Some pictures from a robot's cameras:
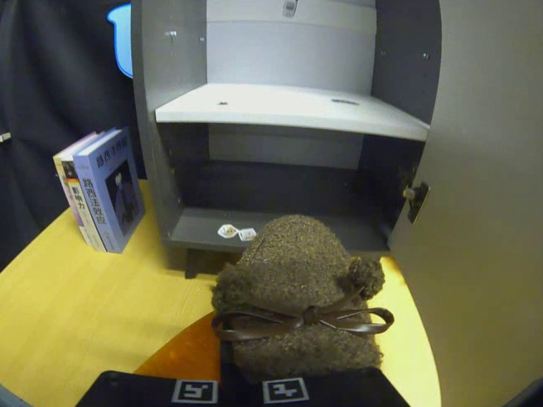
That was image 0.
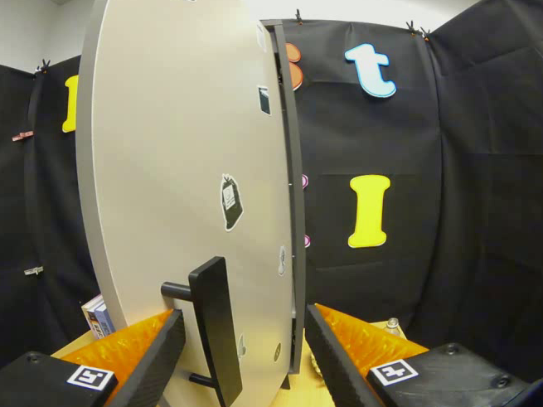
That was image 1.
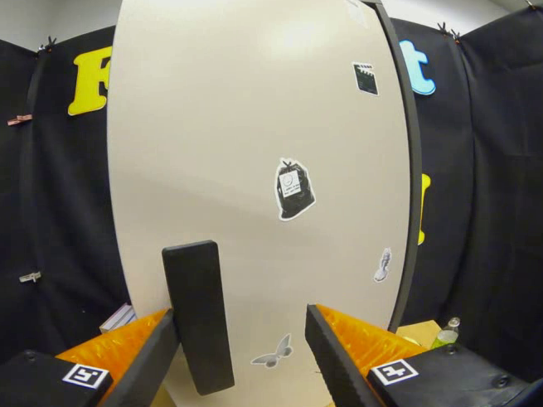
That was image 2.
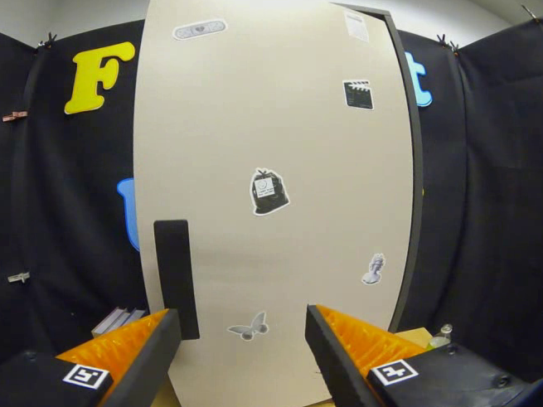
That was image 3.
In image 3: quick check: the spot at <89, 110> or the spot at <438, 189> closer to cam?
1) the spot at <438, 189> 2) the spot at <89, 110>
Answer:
2) the spot at <89, 110>
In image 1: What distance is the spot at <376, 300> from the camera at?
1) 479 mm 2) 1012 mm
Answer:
2) 1012 mm
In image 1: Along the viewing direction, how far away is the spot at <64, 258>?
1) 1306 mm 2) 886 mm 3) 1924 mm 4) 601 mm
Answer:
2) 886 mm
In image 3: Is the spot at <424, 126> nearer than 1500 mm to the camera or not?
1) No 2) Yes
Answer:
2) Yes
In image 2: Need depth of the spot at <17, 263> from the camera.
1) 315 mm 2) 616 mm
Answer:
2) 616 mm
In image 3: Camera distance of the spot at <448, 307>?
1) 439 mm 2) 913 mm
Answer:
2) 913 mm
